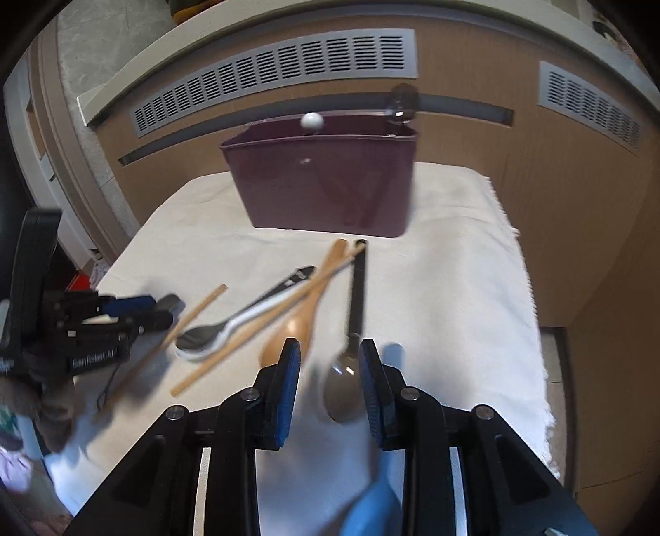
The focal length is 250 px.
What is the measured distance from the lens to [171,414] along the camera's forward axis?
61 mm

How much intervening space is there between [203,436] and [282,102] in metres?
0.43

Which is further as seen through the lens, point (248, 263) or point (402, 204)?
point (248, 263)

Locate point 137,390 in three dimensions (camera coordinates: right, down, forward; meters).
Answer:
(-0.165, 0.095, 0.157)

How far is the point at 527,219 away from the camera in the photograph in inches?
13.81

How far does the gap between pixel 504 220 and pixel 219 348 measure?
31.3 cm

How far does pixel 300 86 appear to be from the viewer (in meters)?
0.30

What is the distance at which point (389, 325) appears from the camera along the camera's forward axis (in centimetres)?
17.4

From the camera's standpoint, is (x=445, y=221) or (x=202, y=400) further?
(x=445, y=221)

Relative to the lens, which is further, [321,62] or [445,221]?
[321,62]

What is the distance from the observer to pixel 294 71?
0.919 feet

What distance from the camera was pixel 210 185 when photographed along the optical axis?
0.40m

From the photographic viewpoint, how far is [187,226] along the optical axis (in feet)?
1.03

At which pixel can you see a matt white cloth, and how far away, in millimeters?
(474, 288), 176 millimeters

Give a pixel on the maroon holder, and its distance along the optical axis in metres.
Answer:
(326, 185), 0.214 metres

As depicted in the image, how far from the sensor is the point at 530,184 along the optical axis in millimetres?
303

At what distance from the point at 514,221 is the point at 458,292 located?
0.32m

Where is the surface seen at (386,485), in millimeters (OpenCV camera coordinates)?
(32, 113, 103)

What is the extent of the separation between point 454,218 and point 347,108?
23.6 centimetres
